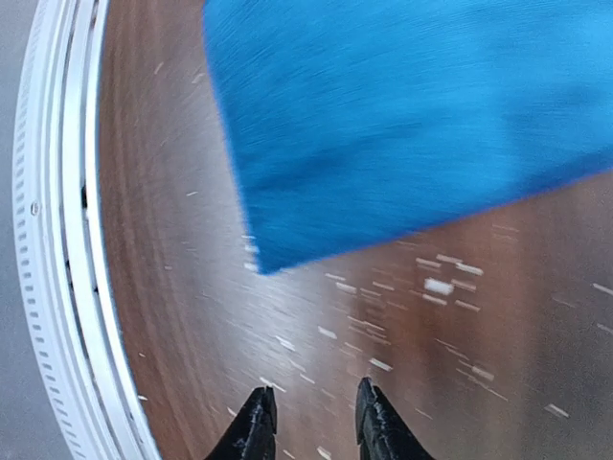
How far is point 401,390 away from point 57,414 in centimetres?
29.0

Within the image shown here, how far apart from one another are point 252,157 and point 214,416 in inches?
5.65

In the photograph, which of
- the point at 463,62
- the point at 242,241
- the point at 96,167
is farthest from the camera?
the point at 96,167

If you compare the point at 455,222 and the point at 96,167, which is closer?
the point at 455,222

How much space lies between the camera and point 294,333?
148 millimetres

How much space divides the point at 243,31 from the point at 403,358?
178 millimetres

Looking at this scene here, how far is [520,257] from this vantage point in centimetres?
12.5

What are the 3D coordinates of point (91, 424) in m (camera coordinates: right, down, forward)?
(-0.175, 0.156, 0.184)

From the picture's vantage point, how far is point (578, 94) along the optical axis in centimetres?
10.7

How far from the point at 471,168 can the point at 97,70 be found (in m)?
0.247

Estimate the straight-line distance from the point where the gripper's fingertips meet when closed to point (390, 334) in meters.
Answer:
0.057

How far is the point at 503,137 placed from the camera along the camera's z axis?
11.8 centimetres

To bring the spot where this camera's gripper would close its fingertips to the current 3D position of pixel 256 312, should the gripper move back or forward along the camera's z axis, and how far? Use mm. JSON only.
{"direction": "forward", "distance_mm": 60}

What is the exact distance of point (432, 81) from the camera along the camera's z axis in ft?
0.404

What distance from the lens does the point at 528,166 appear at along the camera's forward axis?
11.6 cm

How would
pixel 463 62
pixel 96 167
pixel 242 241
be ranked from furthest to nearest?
pixel 96 167, pixel 242 241, pixel 463 62

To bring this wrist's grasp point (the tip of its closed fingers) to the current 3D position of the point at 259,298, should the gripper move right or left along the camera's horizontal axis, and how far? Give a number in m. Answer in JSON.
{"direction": "left", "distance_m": 0.027}

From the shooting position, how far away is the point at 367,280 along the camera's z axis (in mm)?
140

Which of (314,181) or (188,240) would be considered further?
(188,240)

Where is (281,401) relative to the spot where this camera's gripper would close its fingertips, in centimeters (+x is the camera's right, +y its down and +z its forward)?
(-1.7, 3.4, 5.8)

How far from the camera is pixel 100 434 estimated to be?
183mm

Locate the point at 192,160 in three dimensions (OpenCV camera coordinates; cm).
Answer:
(-6.2, -3.5, 16.0)

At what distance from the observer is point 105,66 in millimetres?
179

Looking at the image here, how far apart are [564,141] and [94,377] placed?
0.316 metres

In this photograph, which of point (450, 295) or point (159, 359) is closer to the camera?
point (450, 295)

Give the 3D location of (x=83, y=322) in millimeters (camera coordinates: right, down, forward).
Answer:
(-159, 66, 183)

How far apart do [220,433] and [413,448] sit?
145 millimetres
